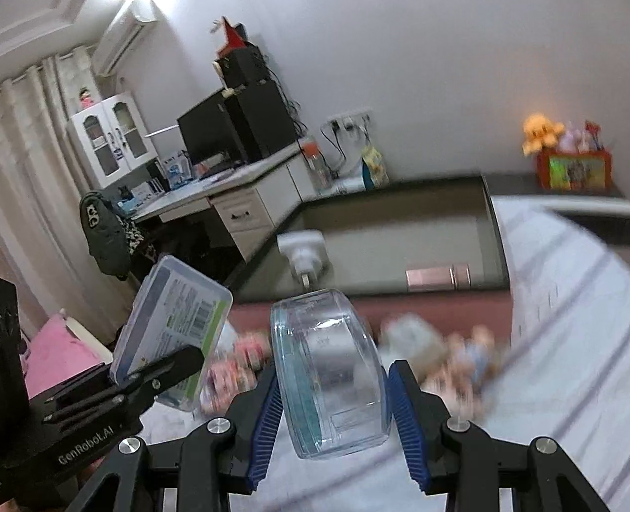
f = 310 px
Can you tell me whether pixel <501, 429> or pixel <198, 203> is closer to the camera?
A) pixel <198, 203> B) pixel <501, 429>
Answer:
B
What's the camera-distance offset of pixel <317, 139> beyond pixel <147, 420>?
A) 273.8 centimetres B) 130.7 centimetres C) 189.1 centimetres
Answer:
B
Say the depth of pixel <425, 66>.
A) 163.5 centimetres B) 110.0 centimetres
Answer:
B
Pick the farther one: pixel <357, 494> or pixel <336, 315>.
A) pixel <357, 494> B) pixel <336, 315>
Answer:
A
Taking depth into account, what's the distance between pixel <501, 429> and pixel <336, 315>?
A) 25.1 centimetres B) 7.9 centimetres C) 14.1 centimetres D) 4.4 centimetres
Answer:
C
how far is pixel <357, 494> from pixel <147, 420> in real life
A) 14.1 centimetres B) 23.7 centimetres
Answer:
B
